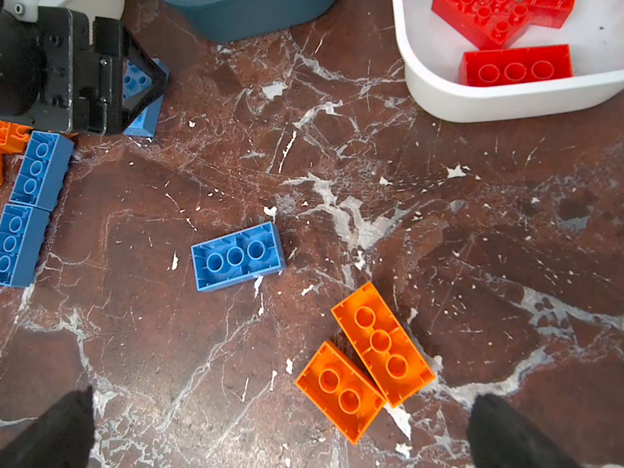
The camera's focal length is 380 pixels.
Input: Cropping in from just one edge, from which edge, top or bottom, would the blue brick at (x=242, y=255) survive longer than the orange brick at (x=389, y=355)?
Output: bottom
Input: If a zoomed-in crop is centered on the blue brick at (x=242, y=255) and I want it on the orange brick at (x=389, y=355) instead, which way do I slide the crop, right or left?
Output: right
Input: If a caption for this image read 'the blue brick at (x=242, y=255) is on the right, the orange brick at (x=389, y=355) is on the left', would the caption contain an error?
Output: yes
